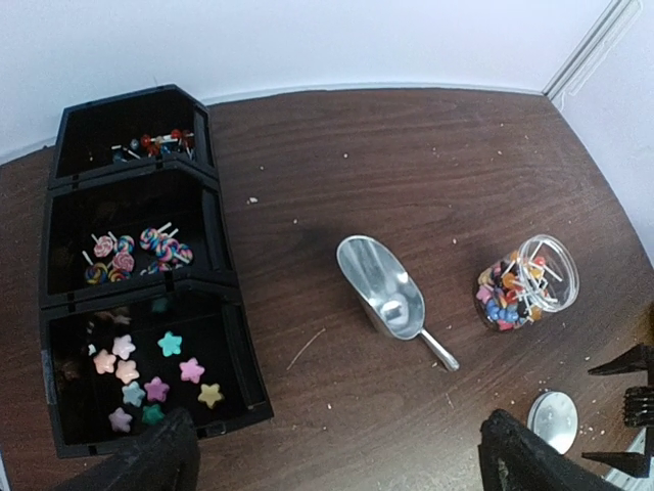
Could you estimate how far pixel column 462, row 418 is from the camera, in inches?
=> approx. 12.9 inches
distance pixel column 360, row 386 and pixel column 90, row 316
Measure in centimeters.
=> approx. 25.7 centimeters
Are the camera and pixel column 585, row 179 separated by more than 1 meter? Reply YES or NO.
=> NO
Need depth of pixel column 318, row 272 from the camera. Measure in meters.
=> approx. 0.364 meters
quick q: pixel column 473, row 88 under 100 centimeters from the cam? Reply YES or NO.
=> YES
